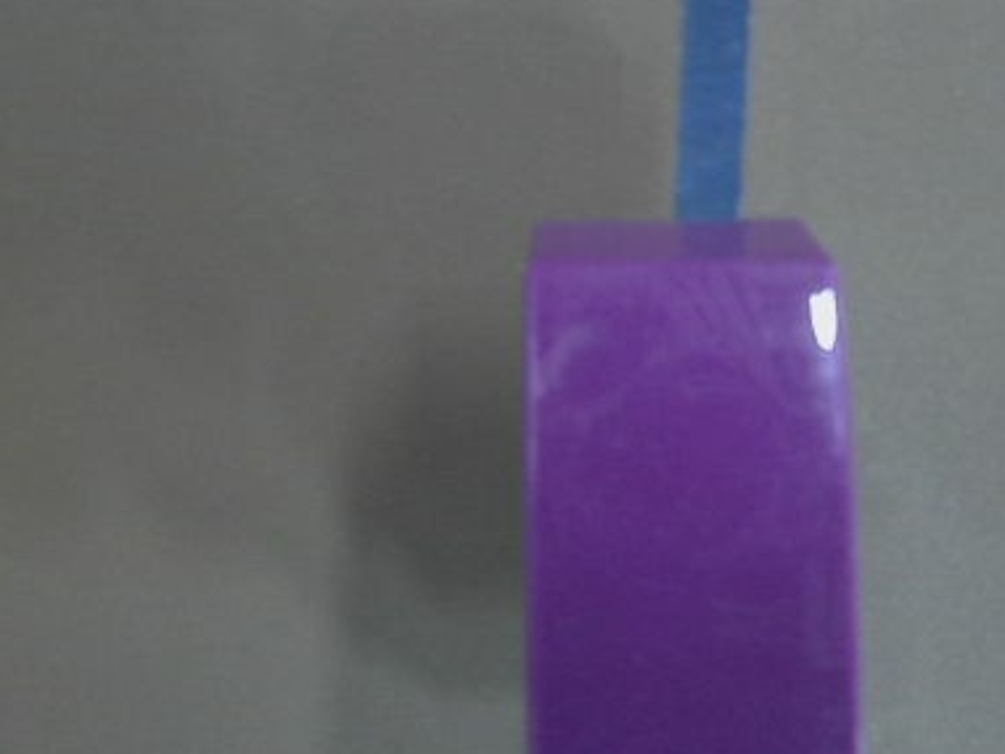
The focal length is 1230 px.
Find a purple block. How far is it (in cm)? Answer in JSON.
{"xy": [694, 702], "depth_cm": 11.3}
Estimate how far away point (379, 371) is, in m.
0.178
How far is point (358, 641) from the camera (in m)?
0.184
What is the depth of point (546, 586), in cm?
11.4
